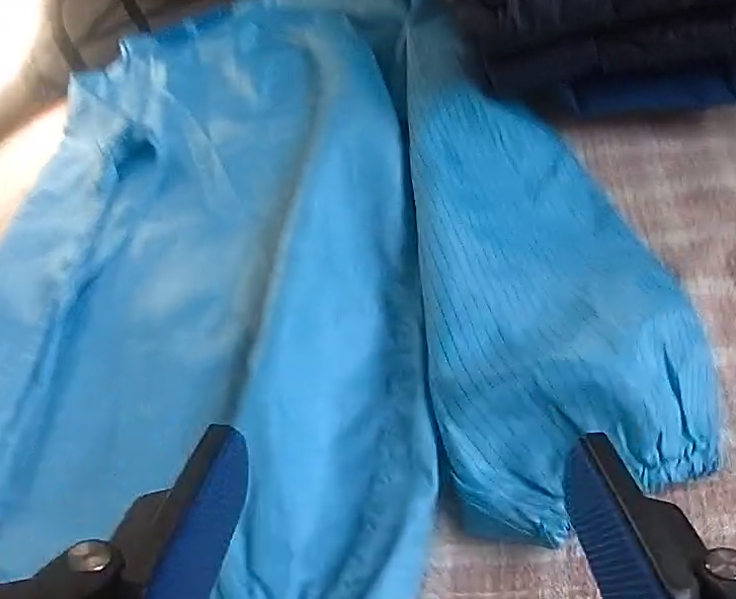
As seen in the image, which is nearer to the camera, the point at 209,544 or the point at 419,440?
the point at 209,544

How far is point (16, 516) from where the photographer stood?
12.35 inches

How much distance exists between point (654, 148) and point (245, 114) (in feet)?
1.08

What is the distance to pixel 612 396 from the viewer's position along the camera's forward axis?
224 mm

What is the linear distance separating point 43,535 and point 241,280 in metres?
0.20

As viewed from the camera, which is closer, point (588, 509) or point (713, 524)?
point (588, 509)

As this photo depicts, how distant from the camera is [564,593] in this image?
19.6 cm

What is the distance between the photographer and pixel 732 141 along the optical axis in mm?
309

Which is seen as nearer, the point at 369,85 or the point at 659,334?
the point at 659,334

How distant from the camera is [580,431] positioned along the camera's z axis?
227 mm

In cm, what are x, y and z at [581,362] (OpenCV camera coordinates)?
(8.4, 2.5, 23.4)

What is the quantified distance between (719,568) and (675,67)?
0.32 meters

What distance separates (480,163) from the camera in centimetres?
33.4

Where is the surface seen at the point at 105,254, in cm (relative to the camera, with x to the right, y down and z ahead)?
(-20.1, -3.2, 44.6)

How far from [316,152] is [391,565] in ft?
0.83

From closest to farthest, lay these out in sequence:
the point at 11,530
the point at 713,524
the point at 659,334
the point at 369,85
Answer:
the point at 713,524, the point at 659,334, the point at 11,530, the point at 369,85

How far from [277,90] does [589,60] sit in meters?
0.28

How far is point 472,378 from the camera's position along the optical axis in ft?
0.82

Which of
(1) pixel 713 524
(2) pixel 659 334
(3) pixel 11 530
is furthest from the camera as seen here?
(3) pixel 11 530

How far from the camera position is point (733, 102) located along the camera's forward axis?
1.008ft

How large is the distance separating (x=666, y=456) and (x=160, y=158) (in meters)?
0.45

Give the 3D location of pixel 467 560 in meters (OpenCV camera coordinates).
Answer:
(0.036, 0.098, 0.217)

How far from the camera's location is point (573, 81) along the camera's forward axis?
1.107ft
